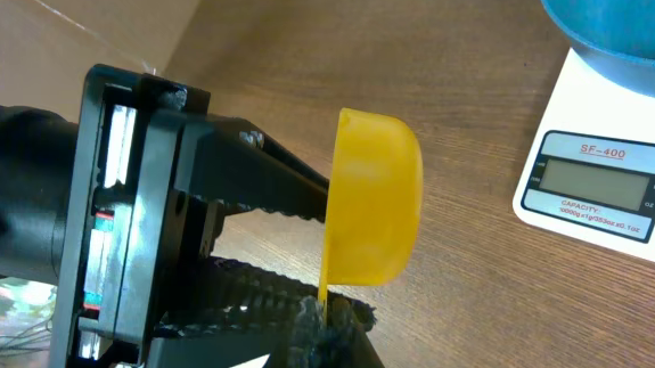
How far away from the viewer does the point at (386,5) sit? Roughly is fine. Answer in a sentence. The distance between the lens and the point at (386,5) is 17 inches.
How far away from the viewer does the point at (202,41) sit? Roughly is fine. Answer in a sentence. The distance between the lens and the point at (202,41) is 28 inches.
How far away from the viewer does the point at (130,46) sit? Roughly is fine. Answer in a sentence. The distance between the lens and the point at (130,46) is 28 inches.
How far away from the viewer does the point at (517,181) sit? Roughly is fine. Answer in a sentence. The distance between the lens and the point at (517,181) is 11 inches.
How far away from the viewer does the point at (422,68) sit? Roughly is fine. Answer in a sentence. The distance between the lens and the point at (422,68) is 14 inches.
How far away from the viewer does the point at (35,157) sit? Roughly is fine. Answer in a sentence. The distance between the lens and the point at (35,157) is 4 inches.
